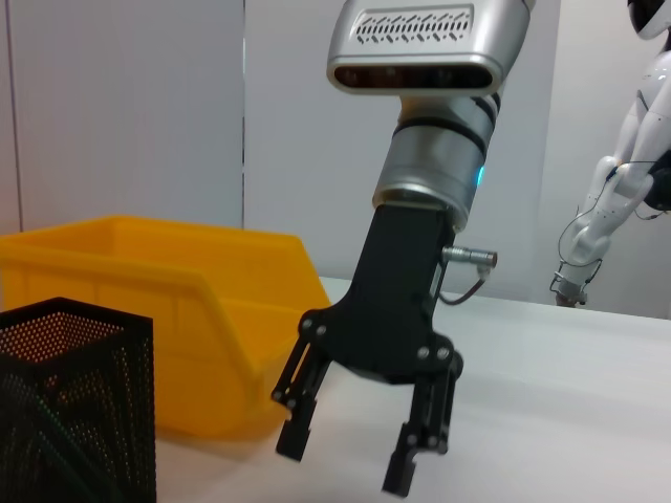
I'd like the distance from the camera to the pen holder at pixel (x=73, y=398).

29.5 centimeters.

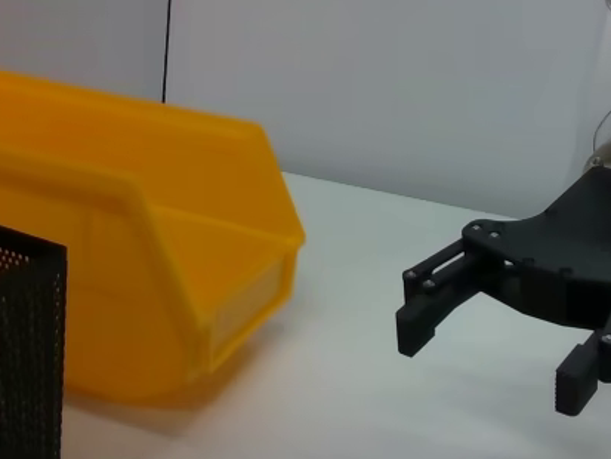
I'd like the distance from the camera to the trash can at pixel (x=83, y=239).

41.3 centimeters.

